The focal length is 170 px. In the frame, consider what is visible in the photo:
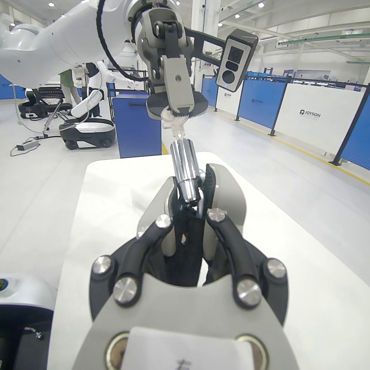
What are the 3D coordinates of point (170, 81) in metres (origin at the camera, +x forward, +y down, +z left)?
(0.133, -0.085, 0.010)

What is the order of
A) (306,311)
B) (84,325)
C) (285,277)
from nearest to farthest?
(285,277) < (84,325) < (306,311)

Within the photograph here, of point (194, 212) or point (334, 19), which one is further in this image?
point (334, 19)

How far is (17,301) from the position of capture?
0.50m

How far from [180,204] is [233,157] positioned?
260.7 centimetres

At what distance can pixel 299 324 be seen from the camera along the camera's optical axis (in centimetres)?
28.1

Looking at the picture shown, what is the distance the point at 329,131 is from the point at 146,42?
3.43m

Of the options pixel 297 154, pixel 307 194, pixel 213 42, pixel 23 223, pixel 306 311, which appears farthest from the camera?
pixel 297 154

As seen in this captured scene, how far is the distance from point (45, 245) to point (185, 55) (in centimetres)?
151.5

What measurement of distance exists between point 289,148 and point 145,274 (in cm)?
365.1

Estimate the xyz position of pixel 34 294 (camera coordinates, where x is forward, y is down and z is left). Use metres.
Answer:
(0.542, 0.378, 0.519)

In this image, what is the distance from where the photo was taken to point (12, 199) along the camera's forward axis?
1514 millimetres

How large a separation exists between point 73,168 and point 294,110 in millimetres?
3795

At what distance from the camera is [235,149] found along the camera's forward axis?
9.316 feet

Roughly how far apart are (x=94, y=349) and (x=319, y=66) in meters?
5.90

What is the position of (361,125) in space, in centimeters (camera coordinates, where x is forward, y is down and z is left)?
(217.0, -82.0, -246.1)

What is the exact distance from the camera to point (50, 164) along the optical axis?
2.11 meters

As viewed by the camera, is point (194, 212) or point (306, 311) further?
point (306, 311)

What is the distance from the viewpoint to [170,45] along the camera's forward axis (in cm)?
13.1

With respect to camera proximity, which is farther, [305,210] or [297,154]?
[297,154]

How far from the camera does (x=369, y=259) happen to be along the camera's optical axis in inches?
45.60

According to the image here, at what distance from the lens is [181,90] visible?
0.443 ft

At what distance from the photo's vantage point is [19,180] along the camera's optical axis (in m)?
1.78
